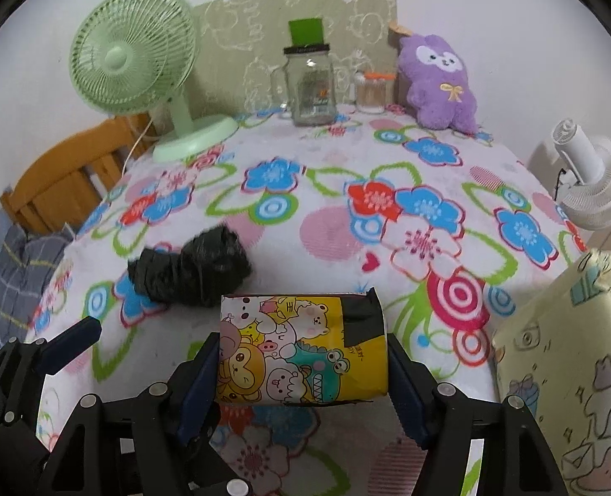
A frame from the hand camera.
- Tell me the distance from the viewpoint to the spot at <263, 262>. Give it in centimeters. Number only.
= 20
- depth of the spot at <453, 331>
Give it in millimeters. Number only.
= 143
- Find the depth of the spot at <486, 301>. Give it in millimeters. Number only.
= 152
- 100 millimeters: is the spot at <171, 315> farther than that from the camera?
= yes
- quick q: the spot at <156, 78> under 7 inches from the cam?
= no
